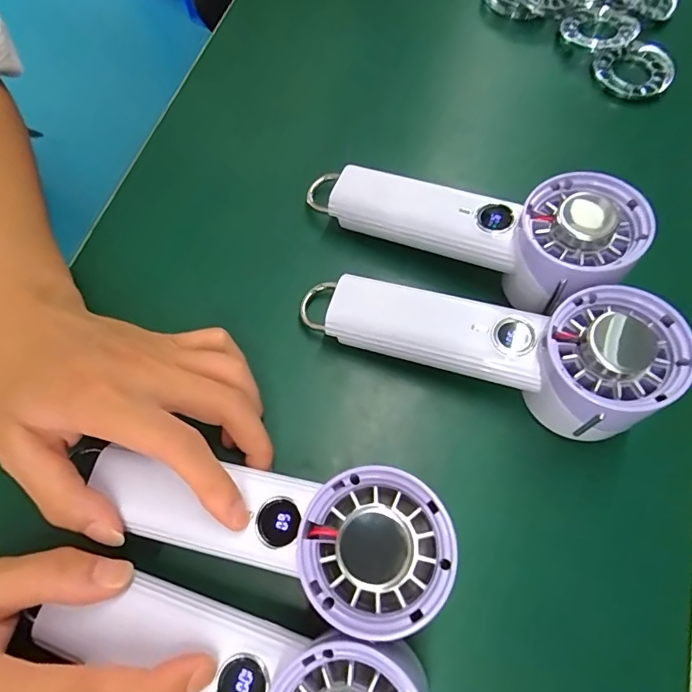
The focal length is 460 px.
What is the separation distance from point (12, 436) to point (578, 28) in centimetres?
49.0

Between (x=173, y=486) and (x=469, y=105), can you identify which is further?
(x=469, y=105)

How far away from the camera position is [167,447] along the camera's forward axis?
195 mm

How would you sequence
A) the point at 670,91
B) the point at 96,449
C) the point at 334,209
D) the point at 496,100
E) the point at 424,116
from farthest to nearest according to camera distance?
the point at 424,116, the point at 496,100, the point at 670,91, the point at 334,209, the point at 96,449

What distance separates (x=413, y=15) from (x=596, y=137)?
9.02 inches

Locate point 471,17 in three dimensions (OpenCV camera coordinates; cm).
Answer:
(11.3, -29.5, 41.6)

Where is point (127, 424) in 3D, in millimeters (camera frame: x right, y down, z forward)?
(-95, 34, 197)

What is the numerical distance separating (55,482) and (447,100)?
0.51 metres

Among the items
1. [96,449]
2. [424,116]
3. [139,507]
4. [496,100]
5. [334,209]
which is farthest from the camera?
[424,116]

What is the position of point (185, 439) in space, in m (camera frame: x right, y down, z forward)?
(-0.070, 0.041, 0.198)

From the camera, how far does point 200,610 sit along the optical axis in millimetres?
200

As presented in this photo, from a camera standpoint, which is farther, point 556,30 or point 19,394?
point 556,30

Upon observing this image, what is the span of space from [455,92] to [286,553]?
1.586ft

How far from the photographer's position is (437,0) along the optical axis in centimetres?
44.1

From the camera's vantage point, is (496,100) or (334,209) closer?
(334,209)

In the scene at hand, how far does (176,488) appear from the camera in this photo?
0.713 feet

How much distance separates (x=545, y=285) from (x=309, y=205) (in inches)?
6.21

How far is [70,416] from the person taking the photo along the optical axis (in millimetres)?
202

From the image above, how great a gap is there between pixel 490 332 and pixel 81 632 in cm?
23.8

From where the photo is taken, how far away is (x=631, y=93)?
1.167 ft

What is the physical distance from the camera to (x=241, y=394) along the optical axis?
23.2 cm

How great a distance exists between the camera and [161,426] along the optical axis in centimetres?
19.7

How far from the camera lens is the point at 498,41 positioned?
412 mm
